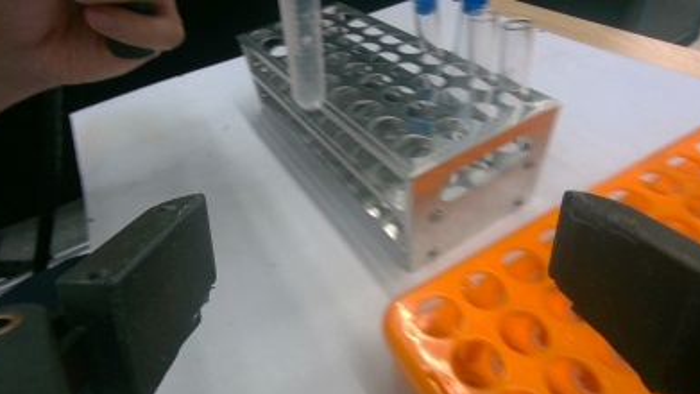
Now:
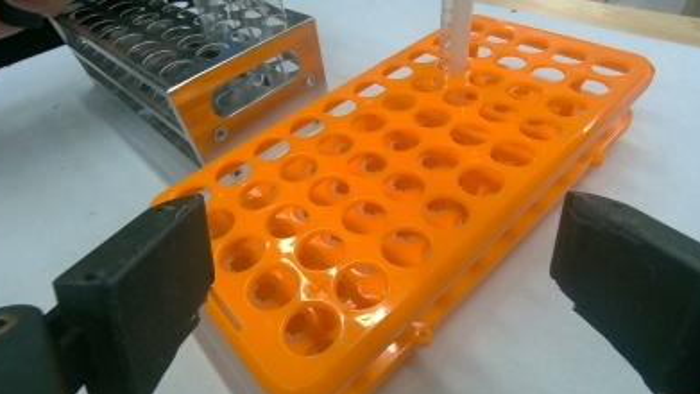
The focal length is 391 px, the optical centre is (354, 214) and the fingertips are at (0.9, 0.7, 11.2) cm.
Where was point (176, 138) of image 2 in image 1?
[383, 217]
